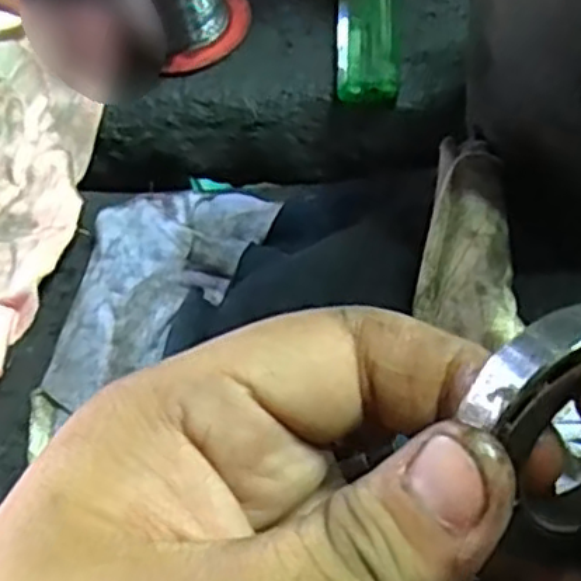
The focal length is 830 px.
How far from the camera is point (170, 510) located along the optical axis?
0.115 m

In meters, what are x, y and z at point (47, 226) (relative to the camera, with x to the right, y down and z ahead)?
(-0.081, -0.021, 0.288)

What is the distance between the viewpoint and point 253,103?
31.7cm

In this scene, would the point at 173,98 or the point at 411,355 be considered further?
the point at 173,98

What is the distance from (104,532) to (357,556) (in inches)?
1.34

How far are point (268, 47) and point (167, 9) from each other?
3.9cm

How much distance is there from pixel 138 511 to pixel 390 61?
229 millimetres

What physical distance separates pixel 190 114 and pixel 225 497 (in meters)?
0.225

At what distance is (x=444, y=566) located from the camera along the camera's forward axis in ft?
0.342

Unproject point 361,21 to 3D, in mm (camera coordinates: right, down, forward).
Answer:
(26, -98, 310)

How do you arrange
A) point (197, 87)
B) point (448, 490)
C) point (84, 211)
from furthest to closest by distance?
point (197, 87) → point (84, 211) → point (448, 490)

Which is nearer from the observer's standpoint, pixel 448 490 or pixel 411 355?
pixel 448 490

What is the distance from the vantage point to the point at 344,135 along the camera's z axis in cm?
31.5

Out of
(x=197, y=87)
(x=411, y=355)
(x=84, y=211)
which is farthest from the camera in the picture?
(x=197, y=87)

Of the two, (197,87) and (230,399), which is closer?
(230,399)

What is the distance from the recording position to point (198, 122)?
0.321 metres

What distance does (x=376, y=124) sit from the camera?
1.033 ft

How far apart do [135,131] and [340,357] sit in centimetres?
22.0

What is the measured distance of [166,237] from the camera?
0.923 feet

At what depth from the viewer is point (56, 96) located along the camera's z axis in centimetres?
32.4

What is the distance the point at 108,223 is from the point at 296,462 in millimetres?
170

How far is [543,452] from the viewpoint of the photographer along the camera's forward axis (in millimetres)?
114

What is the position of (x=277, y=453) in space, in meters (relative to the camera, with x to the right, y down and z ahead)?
(-0.002, 0.025, 0.128)
